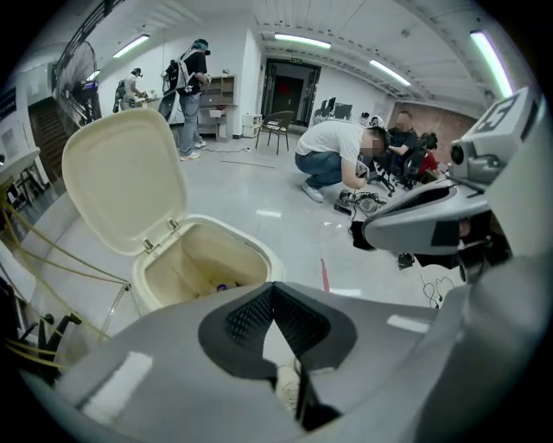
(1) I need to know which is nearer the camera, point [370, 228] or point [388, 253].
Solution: Point [370, 228].
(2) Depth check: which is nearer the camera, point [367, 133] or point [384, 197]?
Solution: Point [367, 133].
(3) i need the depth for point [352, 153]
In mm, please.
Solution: Around 797 mm.
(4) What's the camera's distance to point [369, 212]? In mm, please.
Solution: Around 1067 mm.
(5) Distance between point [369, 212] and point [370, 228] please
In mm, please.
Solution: Around 1284 mm.
